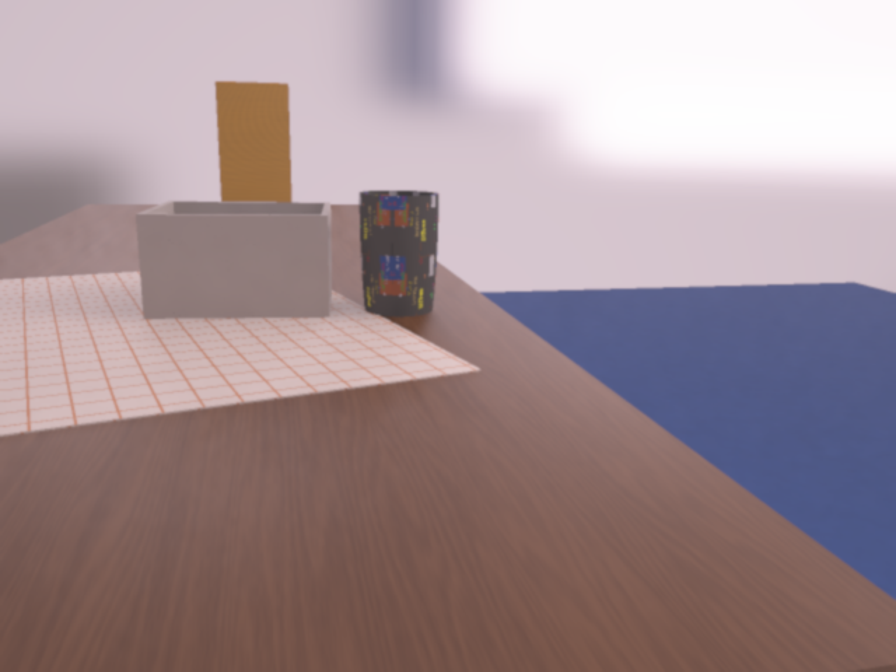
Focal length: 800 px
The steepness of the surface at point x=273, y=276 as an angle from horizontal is 90 degrees.
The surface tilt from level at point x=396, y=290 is 86 degrees.
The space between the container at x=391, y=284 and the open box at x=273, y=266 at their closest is 1 inch.
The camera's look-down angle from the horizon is 14 degrees.
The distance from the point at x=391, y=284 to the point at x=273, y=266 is 4 inches.
